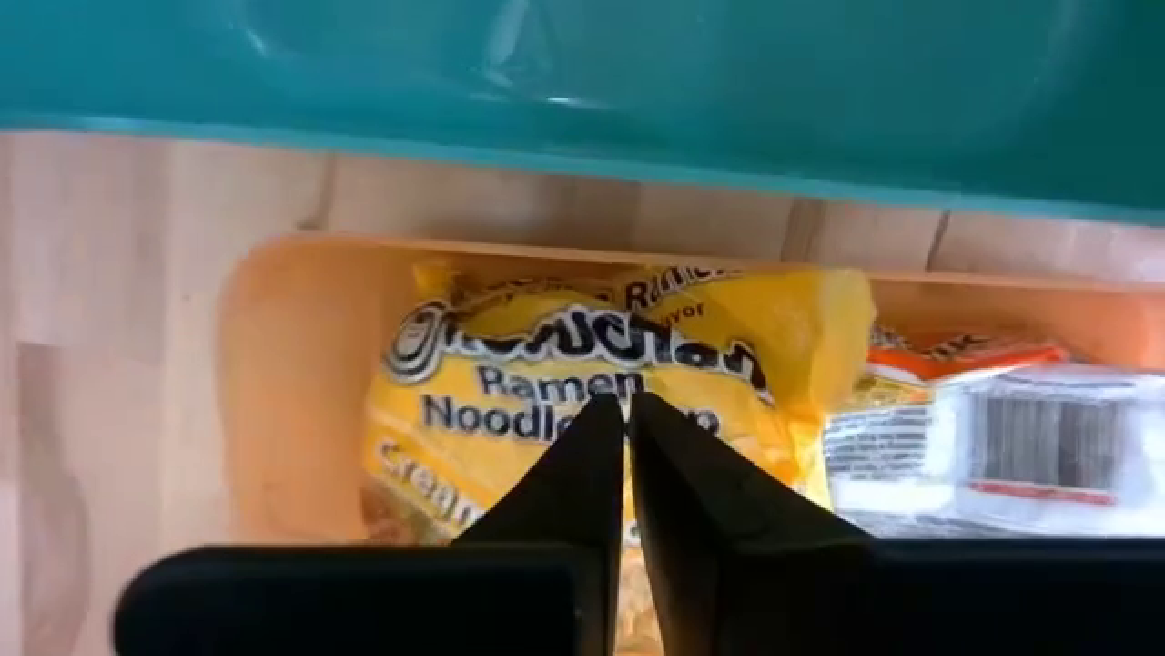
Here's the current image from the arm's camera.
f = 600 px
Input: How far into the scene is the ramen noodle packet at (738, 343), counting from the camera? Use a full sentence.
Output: The z-distance from the camera to the ramen noodle packet at (738, 343) is 4.9 inches.
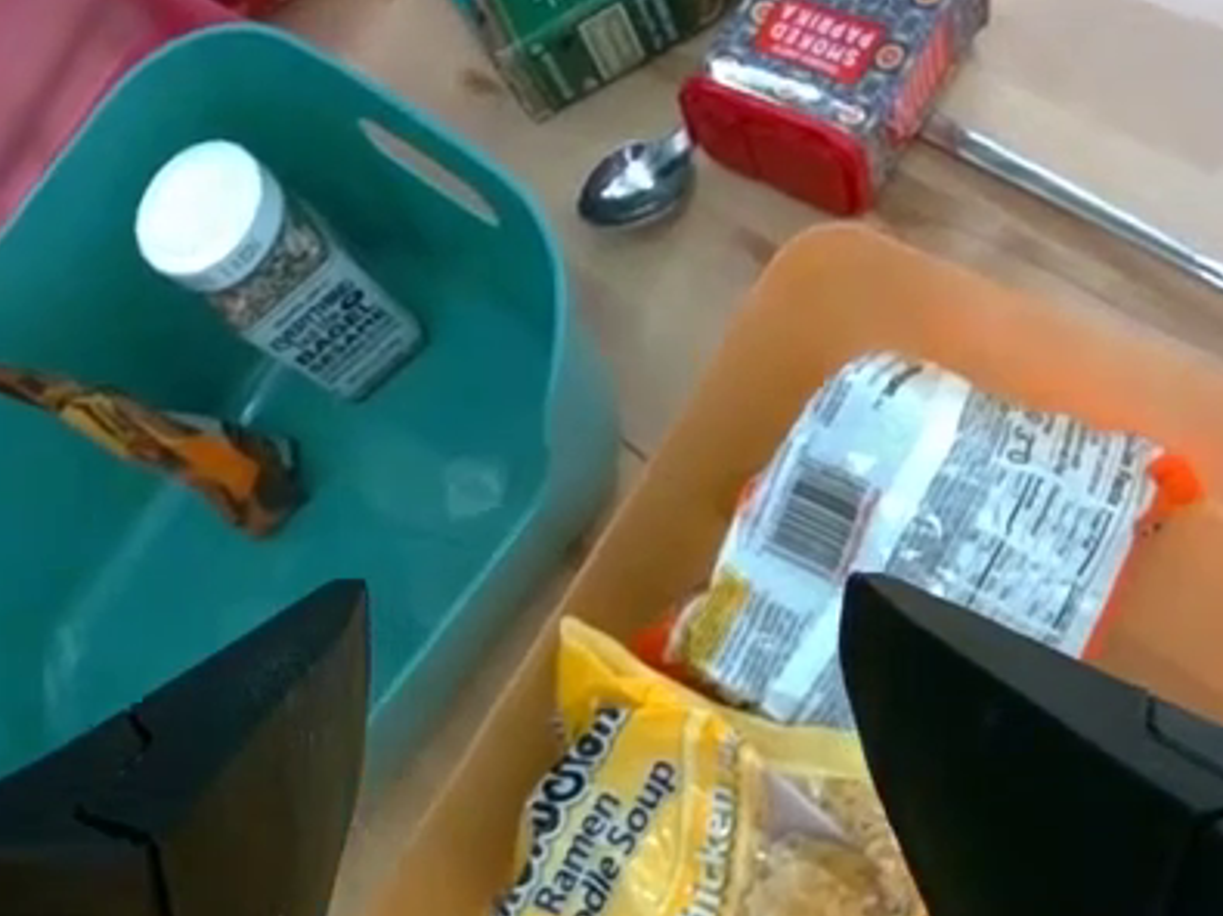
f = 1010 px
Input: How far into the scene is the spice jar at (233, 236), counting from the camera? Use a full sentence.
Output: The z-distance from the camera to the spice jar at (233, 236) is 11.4 inches.
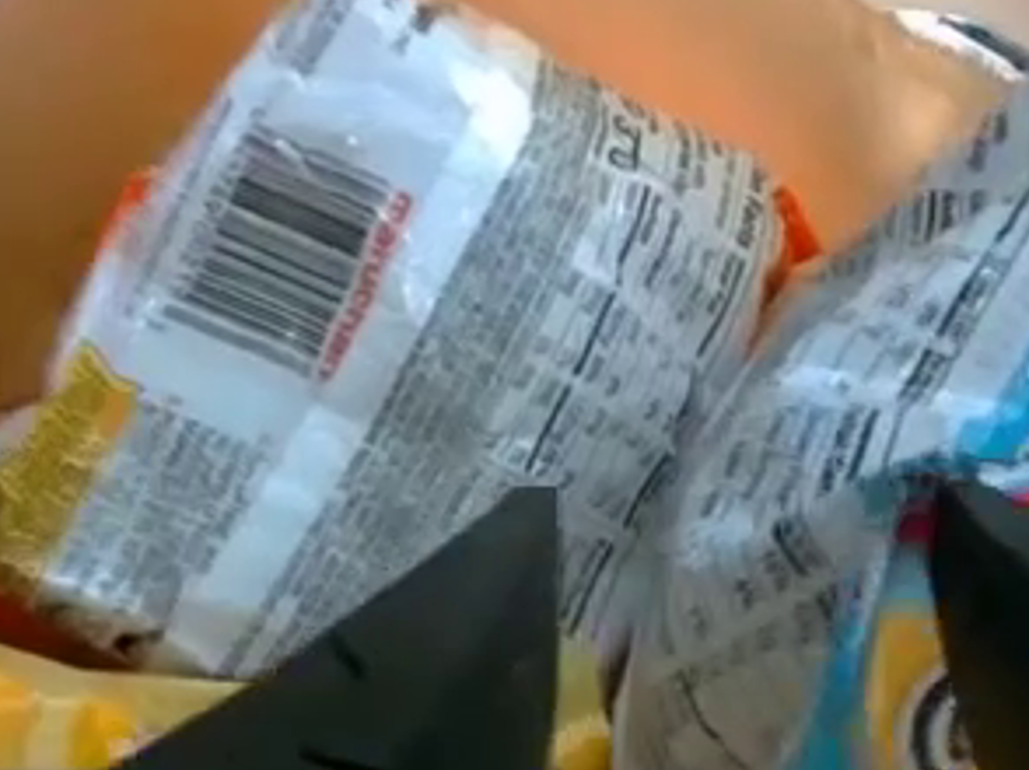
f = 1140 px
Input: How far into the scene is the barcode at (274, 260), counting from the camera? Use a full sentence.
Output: The z-distance from the camera to the barcode at (274, 260) is 6.2 inches.
